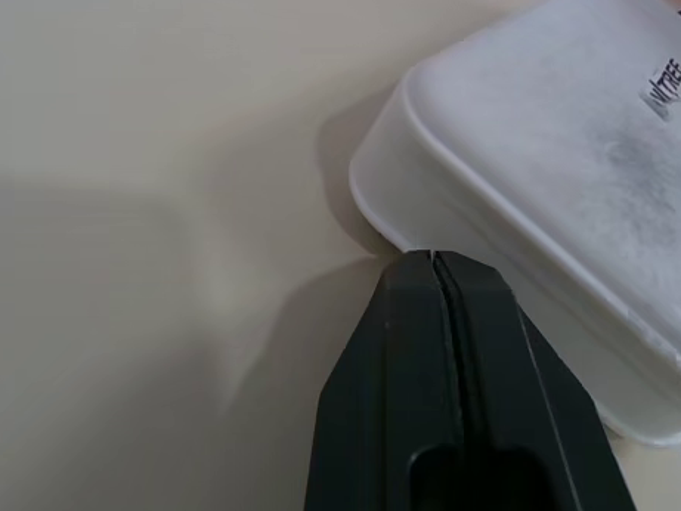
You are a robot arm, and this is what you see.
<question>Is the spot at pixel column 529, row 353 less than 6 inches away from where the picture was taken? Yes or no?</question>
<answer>Yes</answer>
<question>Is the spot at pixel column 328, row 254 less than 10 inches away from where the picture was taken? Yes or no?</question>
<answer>Yes</answer>
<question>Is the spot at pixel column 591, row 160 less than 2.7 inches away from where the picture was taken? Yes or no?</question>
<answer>No</answer>
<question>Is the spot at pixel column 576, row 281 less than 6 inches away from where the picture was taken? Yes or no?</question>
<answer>Yes</answer>
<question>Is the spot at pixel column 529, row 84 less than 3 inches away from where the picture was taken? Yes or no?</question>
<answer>No</answer>
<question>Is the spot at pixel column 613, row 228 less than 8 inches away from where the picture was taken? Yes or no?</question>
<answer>Yes</answer>
